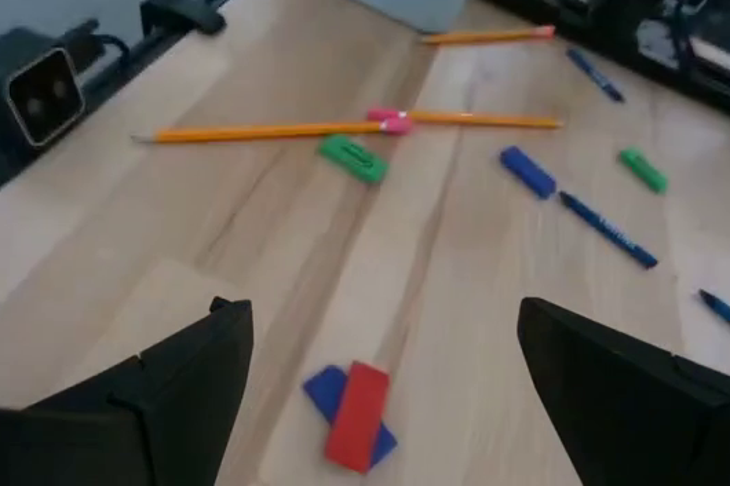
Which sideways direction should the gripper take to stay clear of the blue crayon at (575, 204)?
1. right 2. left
2.
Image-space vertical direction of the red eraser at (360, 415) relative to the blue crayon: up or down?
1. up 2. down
2.
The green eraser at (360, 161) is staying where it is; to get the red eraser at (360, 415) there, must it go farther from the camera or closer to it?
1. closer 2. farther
2.
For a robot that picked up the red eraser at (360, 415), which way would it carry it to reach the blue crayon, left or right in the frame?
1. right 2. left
1.
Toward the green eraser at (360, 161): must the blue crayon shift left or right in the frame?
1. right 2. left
2.
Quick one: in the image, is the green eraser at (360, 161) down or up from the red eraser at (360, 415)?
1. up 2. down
1.
